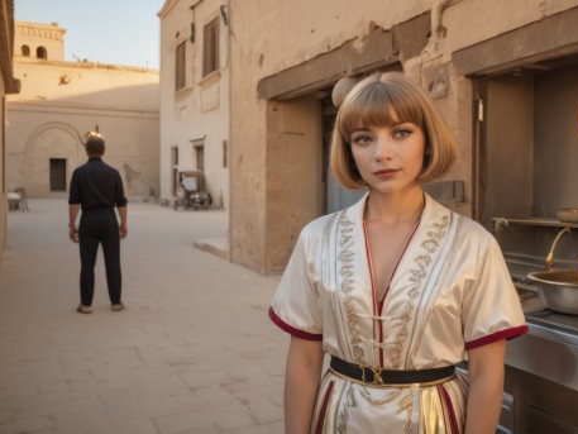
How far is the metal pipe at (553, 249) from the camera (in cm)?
329.3
